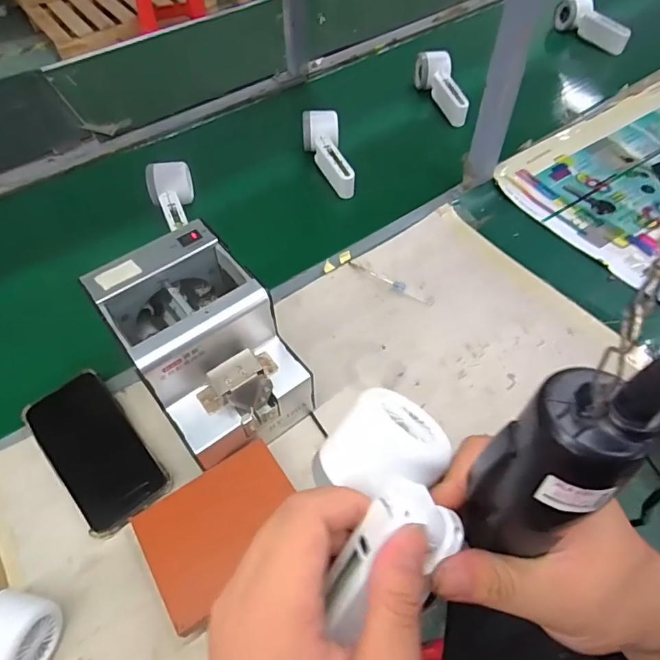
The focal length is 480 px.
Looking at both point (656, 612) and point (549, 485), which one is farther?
point (656, 612)

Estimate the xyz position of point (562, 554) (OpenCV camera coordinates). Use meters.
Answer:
(0.102, 0.098, 0.209)

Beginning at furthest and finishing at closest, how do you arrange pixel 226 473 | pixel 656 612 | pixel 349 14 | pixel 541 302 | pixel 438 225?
pixel 349 14, pixel 438 225, pixel 541 302, pixel 226 473, pixel 656 612

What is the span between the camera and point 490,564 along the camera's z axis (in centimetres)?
20.7

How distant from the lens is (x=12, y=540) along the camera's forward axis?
17.03 inches

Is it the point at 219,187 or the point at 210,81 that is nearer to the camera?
the point at 219,187

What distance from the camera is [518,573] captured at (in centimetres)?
20.7

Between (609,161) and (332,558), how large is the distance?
807mm

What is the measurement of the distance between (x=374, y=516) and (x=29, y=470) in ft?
1.316

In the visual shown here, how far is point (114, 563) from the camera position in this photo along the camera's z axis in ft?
1.389

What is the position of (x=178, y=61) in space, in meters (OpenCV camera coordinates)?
(-0.375, -0.666, 1.185)

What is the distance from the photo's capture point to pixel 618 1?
54.34 inches

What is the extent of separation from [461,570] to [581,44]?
1252 millimetres

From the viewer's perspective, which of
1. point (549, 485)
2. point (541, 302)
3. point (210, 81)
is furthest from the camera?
point (210, 81)

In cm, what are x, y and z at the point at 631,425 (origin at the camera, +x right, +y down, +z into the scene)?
(9.1, 2.9, 14.5)

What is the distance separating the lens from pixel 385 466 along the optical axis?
222 millimetres

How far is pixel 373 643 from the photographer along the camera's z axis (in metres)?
0.178

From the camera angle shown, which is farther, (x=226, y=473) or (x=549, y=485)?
(x=226, y=473)

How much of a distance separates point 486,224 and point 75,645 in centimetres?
65.7

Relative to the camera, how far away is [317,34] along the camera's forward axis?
1564 millimetres

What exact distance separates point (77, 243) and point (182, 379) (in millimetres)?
546

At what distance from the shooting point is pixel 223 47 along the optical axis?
1.215 m

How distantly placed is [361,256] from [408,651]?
0.500m
